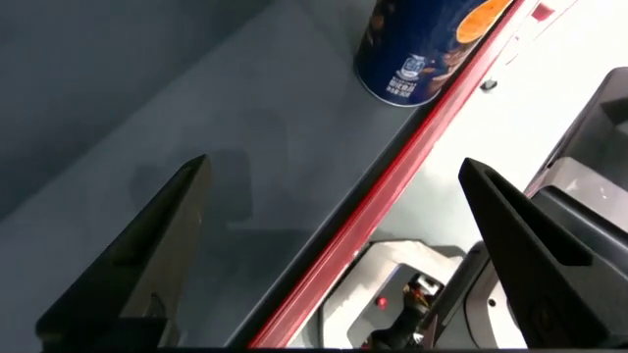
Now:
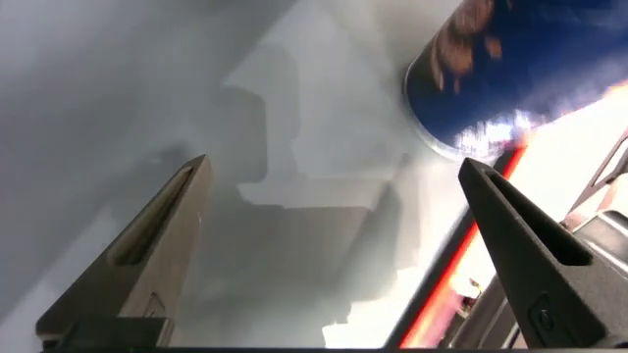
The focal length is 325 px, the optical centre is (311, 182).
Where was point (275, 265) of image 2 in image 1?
[265, 150]
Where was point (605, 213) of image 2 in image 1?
[547, 190]
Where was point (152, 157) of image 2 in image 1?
[182, 74]
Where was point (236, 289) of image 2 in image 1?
[236, 164]
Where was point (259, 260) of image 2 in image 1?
[254, 146]
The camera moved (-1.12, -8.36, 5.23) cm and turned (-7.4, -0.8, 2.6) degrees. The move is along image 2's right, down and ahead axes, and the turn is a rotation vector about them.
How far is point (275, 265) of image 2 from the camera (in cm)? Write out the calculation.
Same point in image 1: (265, 150)
Lens distortion: small
With the camera's turn undone = (265, 150) rotated by (7.4, 0.8, -2.6) degrees = (266, 109)
Shift in y = 109 - 265 = -156 px
Pixels from centre = 109 - 182 = -73 px
Depth = (focal length × move down - pixels from centre × move ahead) / shift = (325 × (-8.36) - (-73) × 5.23) / (-156) = (-2717 - (-381.79)) / (-156) = -2335.21 / (-156) = 15.0 cm
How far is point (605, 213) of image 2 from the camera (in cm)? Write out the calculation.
Same point in image 1: (547, 190)
Lens distortion: small
With the camera's turn undone = (547, 190) rotated by (7.4, 0.8, -2.6) degrees = (555, 137)
Shift in y = 137 - 213 = -76 px
Pixels from centre = 137 - 182 = -45 px
Depth = (focal length × move down - pixels from centre × move ahead) / shift = (325 × (-8.36) - (-45) × 5.23) / (-76) = (-2717 - (-235.35)) / (-76) = -2481.65 / (-76) = 32.7 cm
